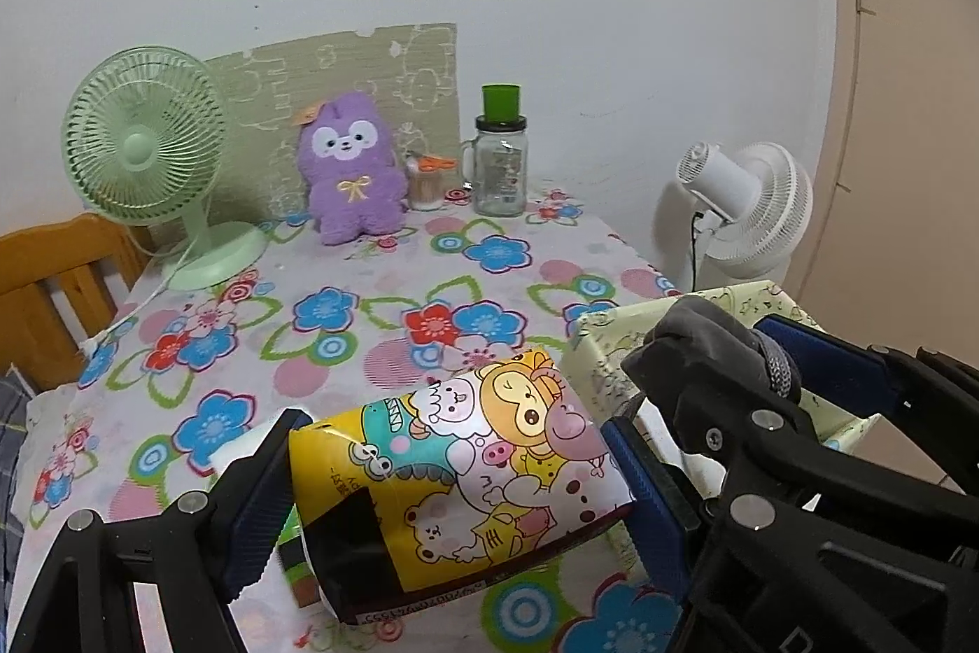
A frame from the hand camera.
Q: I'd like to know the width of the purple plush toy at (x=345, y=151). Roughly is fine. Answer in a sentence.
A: I'd say 13 cm.
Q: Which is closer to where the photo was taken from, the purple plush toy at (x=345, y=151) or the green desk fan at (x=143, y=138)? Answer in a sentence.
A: That's the green desk fan.
